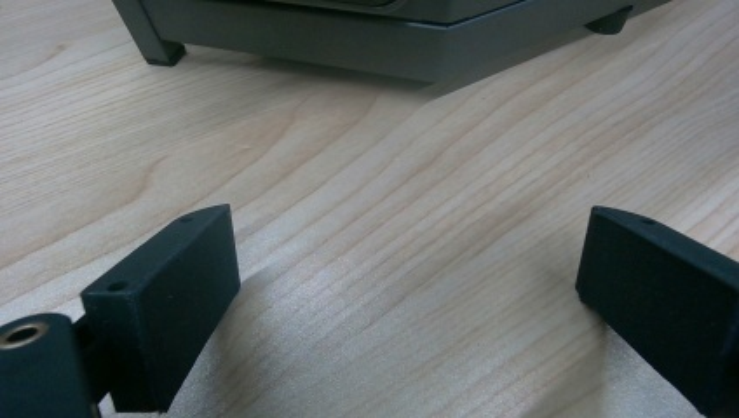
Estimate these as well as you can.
Find out if the surface at (379,187) is farther than 6 centimetres from the camera
[A] No
[B] Yes
=> [B] Yes
From where the camera is, is the surface at (279,391) the more distant one compared to the surface at (35,30)?
[A] Yes
[B] No
=> [B] No
When you look at this picture and think about how far things are from the camera, which would you say is nearer, the surface at (220,37) or the surface at (114,187)?
[A] the surface at (114,187)
[B] the surface at (220,37)
=> [A] the surface at (114,187)
i need the depth for the surface at (21,157)
[A] 9.2 centimetres
[B] 17.2 centimetres
=> [B] 17.2 centimetres
Distance of the surface at (225,326) from camera < 20 centimetres?
[A] Yes
[B] No
=> [A] Yes
The surface at (225,326) and the surface at (35,30): distance?
[A] 5.8 centimetres
[B] 24.7 centimetres
[C] 9.4 centimetres
[D] 15.2 centimetres
=> [B] 24.7 centimetres
Please estimate how far the surface at (21,157) lies from the surface at (379,187).
[A] 78.0 centimetres
[B] 27.6 centimetres
[C] 46.4 centimetres
[D] 16.4 centimetres
=> [D] 16.4 centimetres
